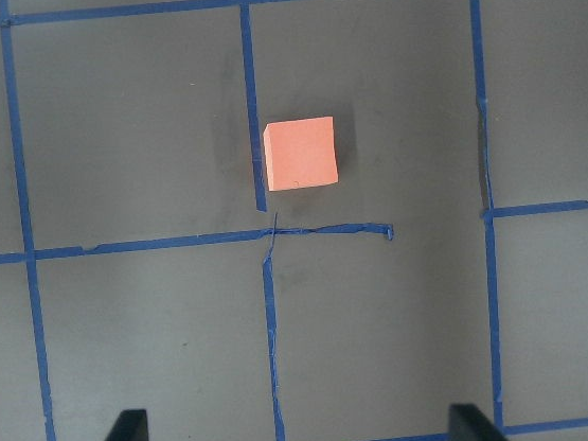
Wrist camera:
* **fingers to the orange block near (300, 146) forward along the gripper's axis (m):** 0.308
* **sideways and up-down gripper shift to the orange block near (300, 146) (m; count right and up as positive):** (+0.024, +0.114)
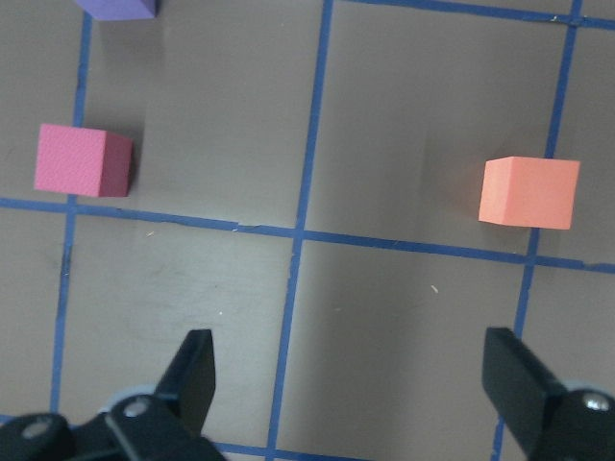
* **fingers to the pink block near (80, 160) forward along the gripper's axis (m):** 0.254
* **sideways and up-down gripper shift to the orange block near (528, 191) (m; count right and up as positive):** (+0.172, +0.021)
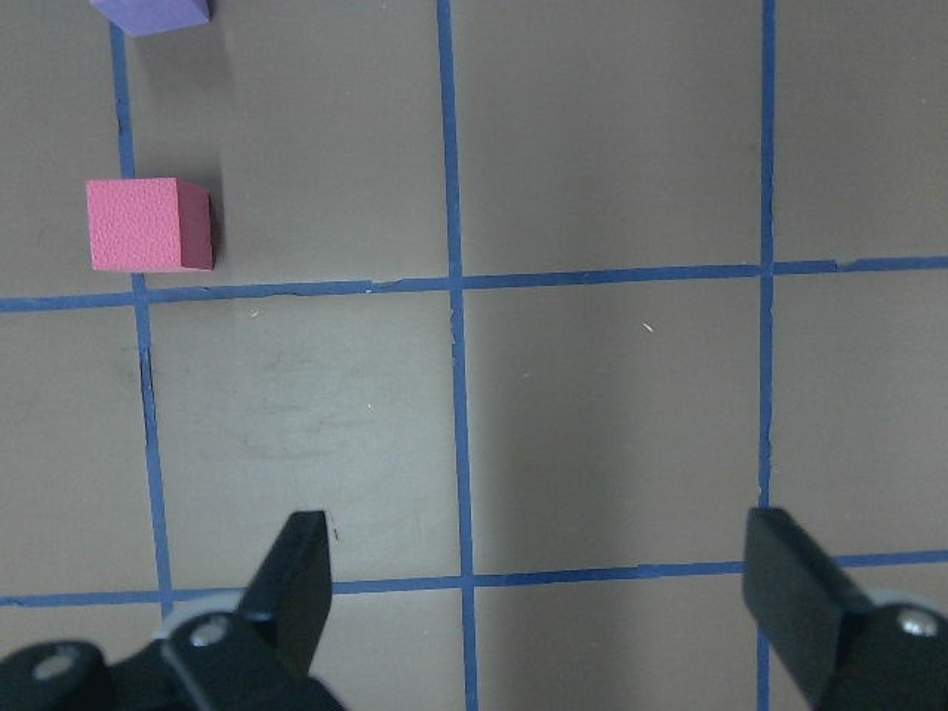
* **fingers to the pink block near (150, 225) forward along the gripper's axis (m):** 0.316
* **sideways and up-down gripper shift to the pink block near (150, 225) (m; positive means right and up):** (-0.243, +0.059)
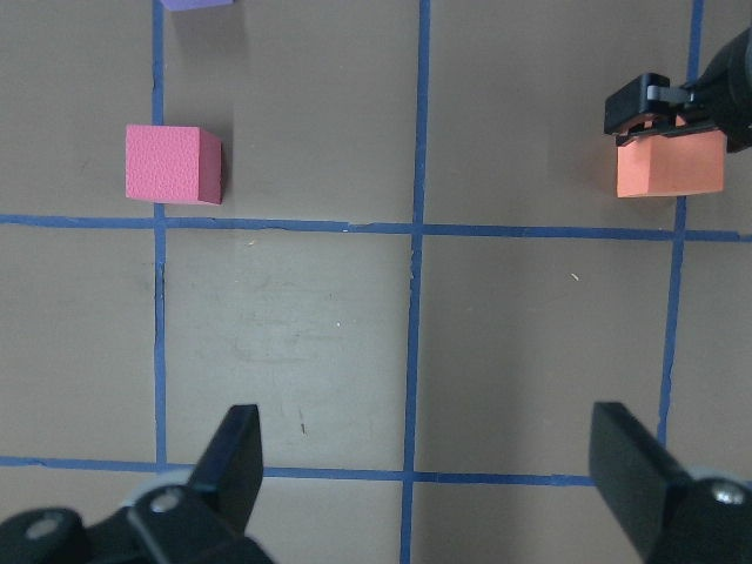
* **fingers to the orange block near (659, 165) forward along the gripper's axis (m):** 0.306
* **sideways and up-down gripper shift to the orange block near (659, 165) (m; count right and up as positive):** (+0.201, +0.071)
